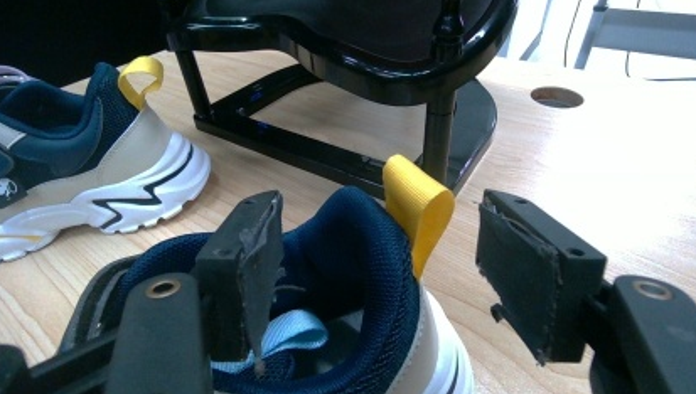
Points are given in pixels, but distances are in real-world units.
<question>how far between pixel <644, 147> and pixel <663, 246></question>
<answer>0.118m</answer>
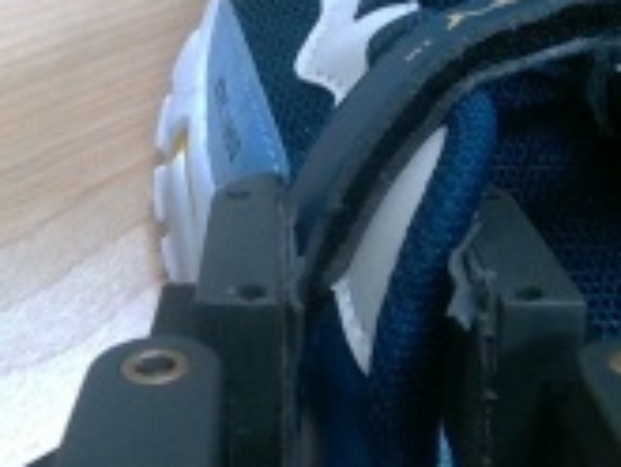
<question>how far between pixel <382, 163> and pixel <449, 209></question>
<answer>0.009m</answer>
